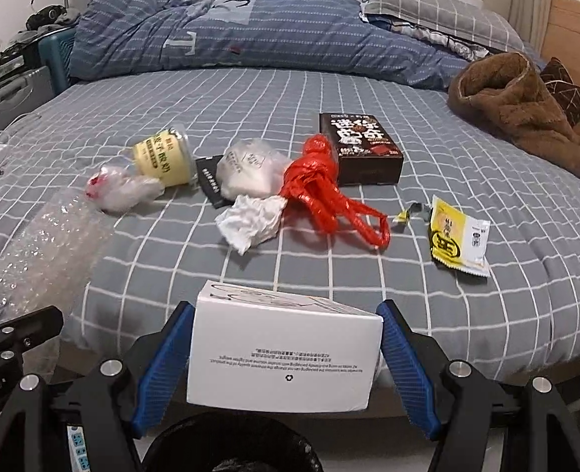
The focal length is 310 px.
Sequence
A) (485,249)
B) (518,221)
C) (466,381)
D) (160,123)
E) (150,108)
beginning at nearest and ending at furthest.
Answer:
1. (466,381)
2. (485,249)
3. (518,221)
4. (160,123)
5. (150,108)

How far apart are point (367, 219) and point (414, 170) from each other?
0.165m

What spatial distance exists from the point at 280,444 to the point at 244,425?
2.47 inches

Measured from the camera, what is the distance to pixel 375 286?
0.894 feet

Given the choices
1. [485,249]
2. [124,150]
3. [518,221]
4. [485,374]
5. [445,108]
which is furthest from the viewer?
[445,108]

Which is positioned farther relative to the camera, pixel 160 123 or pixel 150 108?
pixel 150 108

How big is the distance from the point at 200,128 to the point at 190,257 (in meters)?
0.329

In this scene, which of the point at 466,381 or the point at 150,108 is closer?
the point at 466,381

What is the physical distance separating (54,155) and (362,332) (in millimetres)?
624

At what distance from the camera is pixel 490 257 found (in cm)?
30.8

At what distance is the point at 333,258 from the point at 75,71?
1.196m

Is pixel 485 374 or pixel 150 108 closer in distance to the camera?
pixel 485 374

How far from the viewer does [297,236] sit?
1.031 ft

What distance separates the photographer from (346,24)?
0.809 meters

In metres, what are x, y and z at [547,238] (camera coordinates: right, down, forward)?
(0.364, 0.006, 0.323)

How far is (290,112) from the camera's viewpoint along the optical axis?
605 millimetres

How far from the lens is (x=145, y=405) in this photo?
61 mm

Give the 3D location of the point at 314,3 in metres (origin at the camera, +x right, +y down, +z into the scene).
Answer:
(0.083, -0.773, 0.810)

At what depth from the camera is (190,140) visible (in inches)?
19.12

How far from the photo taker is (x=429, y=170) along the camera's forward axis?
0.445 meters

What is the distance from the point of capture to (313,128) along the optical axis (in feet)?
1.767

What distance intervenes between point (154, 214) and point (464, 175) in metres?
0.469

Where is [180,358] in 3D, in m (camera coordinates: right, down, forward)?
(-0.036, 0.040, 0.091)
